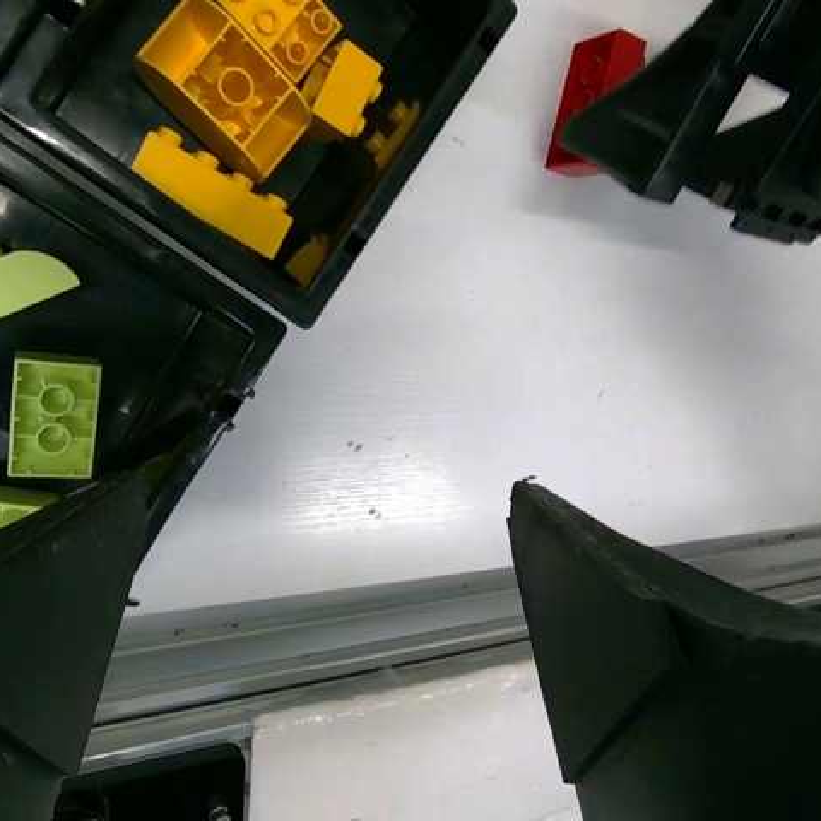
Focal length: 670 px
what's the side-to-side gap from the fingers to the red lego near (602, 60)
Answer in millimetres. A rough figure will do. Answer in JSON. Positive means right. Answer: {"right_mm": 127}
After going 380 millimeters forward, am I still short of the red lego near (602, 60)? Answer in JSON. Answer: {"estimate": false}
